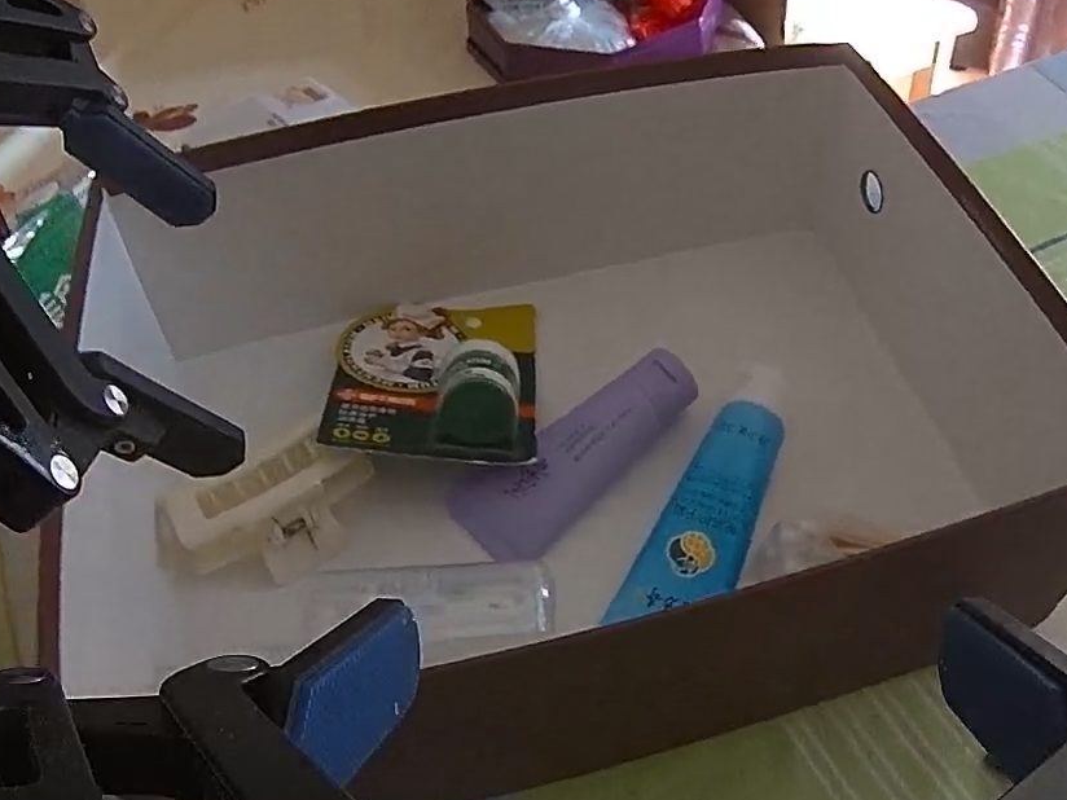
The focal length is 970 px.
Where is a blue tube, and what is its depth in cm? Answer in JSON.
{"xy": [697, 544], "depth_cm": 37.1}
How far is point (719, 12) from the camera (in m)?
1.154
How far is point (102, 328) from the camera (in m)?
0.332
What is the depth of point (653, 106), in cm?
42.0
